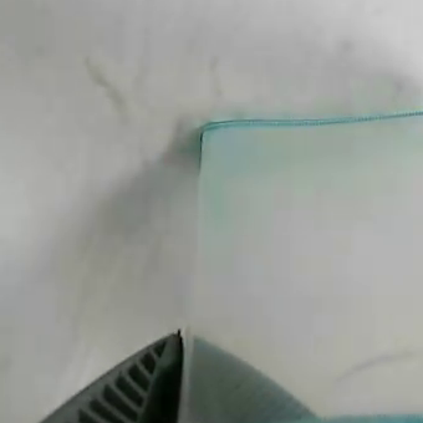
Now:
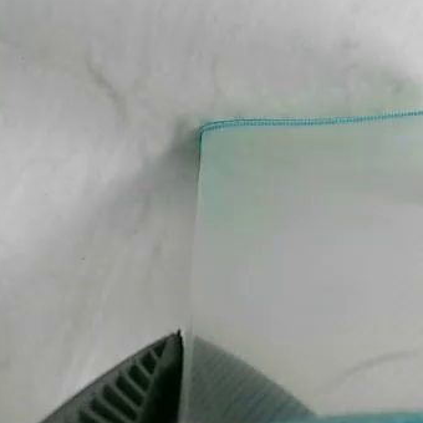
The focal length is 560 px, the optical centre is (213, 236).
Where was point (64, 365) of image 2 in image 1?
[63, 365]
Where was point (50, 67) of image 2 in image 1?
[49, 67]
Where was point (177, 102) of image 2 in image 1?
[176, 102]
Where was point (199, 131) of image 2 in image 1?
[200, 131]
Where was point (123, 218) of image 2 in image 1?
[123, 218]
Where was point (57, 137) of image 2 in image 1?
[57, 137]
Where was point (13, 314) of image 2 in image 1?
[12, 315]
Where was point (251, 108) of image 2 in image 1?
[251, 109]
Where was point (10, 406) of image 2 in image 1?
[10, 407]
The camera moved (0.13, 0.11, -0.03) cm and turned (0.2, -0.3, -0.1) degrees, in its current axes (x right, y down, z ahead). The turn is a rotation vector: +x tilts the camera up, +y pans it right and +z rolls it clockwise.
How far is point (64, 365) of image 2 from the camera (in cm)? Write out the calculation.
Same point in image 1: (63, 365)
Lens distortion: small
Without the rotation = (63, 365) rotated by (-0.2, 0.3, 0.1) degrees = (66, 367)
Parallax in x = 66 − 64 = 2 px, too small to triangulate
Depth by eye ≈ 26.8 cm
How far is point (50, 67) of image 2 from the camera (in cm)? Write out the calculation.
Same point in image 1: (49, 67)
Lens distortion: small
Without the rotation = (49, 67) rotated by (-0.2, 0.3, 0.1) degrees = (53, 69)
Parallax in x = 53 − 50 = 3 px, too small to triangulate
Depth by eye ≈ 25.4 cm
